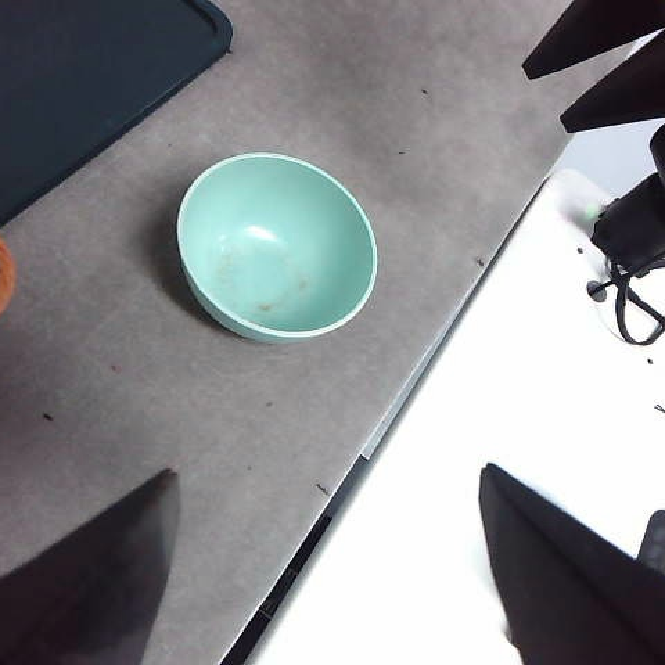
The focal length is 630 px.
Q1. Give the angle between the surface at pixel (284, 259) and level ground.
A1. 22 degrees

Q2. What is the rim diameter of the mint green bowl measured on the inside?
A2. 11 cm

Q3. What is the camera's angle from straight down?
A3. 30 degrees

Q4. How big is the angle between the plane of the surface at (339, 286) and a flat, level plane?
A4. 59 degrees

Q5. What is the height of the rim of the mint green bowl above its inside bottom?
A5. 5 cm

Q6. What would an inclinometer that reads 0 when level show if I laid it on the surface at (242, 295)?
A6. 6 degrees

